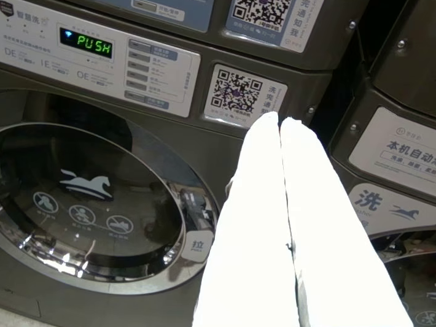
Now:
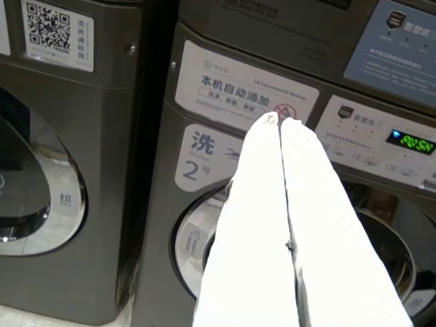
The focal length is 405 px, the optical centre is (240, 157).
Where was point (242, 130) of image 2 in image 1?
[417, 191]
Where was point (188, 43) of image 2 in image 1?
[381, 111]
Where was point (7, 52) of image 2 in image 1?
[185, 114]
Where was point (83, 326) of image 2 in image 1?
out of view
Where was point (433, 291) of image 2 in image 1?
out of view
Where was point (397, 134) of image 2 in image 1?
out of view
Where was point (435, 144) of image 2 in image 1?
out of view
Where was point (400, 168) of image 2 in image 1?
out of view
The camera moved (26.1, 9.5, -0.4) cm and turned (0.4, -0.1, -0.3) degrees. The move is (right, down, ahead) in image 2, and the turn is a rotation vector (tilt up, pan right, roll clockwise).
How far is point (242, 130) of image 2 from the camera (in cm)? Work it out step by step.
In image 1: (417, 191)
Lens distortion: small
With the camera's turn undone = (417, 191) rotated by (-0.4, 0.1, 0.3) degrees = (418, 195)
Disparity in x = 418 - 242 = 176 px
Pixels from centre = 418 - 240 = 178 px
Depth = (focal length × move right - pixels from centre × move ahead) / disparity = (405 × 26.1 - 178 × (-0.4)) / 176 = (10570.5 - (-71.2)) / 176 = 10641.7 / 176 = 60.5 cm
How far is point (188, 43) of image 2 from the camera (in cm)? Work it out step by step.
In image 1: (381, 111)
Lens distortion: small
With the camera's turn undone = (381, 111) rotated by (-0.4, 0.1, 0.3) degrees = (382, 115)
Disparity in x = 382 - 188 = 194 px
Pixels from centre = 382 - 240 = 142 px
Depth = (focal length × move right - pixels from centre × move ahead) / disparity = (405 × 26.1 - 142 × (-0.4)) / 194 = (10570.5 - (-56.8)) / 194 = 10627.3 / 194 = 54.8 cm
